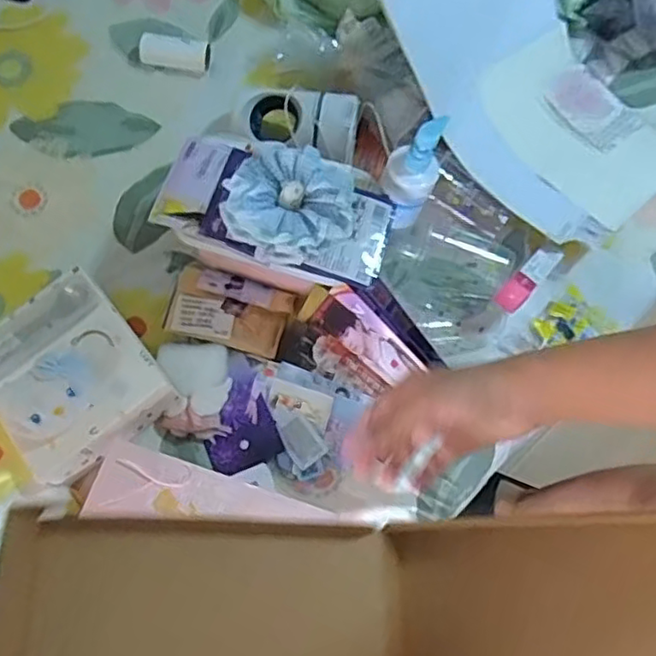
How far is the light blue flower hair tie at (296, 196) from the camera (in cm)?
72.5
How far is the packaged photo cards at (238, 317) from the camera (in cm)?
86.6
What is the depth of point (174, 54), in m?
0.95
